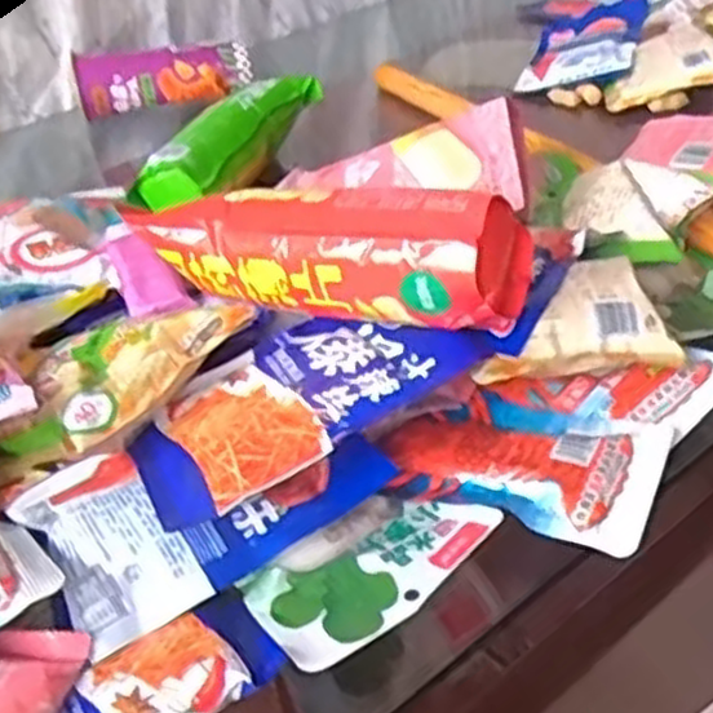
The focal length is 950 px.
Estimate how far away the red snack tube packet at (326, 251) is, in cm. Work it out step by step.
Edge pixels: (127, 225), (532, 257)
Actual span ≈ 21.5 cm
Span in the image = sqrt((532 - 127)^2 + (257 - 225)^2) = 406 px
Distance = focal length * actual span / span in the image = 950 * 21.5 / 406 = 50.3 cm
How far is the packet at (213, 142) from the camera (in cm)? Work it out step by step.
Edge pixels: (151, 210), (309, 74)
Actual span ≈ 17.0 cm
Span in the image = sqrt((309 - 151)^2 + (210 - 74)^2) = 208 px
Distance = focal length * actual span / span in the image = 950 * 17.0 / 208 = 77.6 cm
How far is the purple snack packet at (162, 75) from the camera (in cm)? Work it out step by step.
Edge pixels: (76, 86), (252, 72)
Actual span ≈ 17.7 cm
Span in the image = sqrt((252 - 76)^2 + (86 - 72)^2) = 177 px
Distance = focal length * actual span / span in the image = 950 * 17.7 / 177 = 95.0 cm
